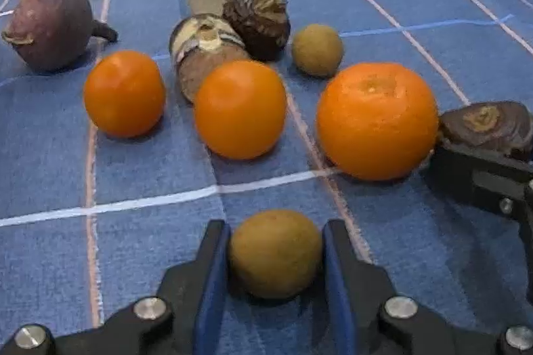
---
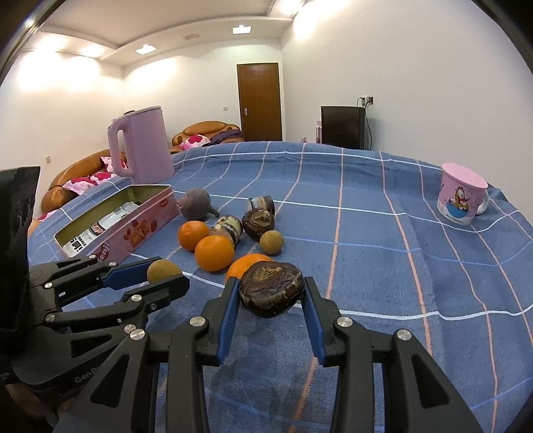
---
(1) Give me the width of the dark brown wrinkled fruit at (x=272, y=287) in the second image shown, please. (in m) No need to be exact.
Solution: Just about 0.03 m.
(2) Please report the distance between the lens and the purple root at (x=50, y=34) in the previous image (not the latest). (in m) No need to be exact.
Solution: Close to 0.17 m.
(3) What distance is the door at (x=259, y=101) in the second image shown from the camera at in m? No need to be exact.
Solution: Depth: 3.75 m.
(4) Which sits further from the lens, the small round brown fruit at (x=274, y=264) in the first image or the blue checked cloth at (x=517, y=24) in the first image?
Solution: The blue checked cloth lies farther out.
